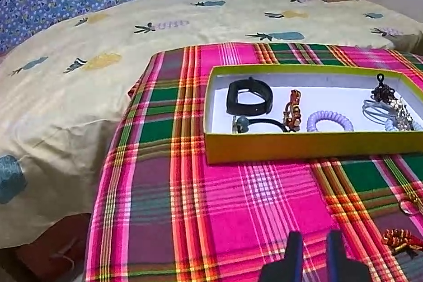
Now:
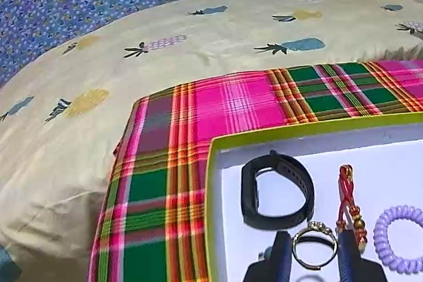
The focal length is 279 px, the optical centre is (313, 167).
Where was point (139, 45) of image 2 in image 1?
[147, 25]
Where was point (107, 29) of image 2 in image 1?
[117, 9]
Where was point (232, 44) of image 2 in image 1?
[227, 30]
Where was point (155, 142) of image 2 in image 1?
[171, 74]
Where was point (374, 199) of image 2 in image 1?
[312, 109]
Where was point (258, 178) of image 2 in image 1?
[239, 94]
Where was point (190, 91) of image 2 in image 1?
[197, 51]
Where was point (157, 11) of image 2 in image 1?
out of view
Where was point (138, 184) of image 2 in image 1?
[157, 93]
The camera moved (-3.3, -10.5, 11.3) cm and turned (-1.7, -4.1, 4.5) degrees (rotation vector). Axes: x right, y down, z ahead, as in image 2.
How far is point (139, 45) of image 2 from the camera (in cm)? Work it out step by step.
Match in image 1: (147, 25)
Lens distortion: too large to triangulate
Estimated depth ≈ 67.3 cm
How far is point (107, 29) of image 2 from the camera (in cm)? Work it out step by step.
Match in image 1: (117, 9)
Lens distortion: too large to triangulate
Estimated depth ≈ 79.5 cm
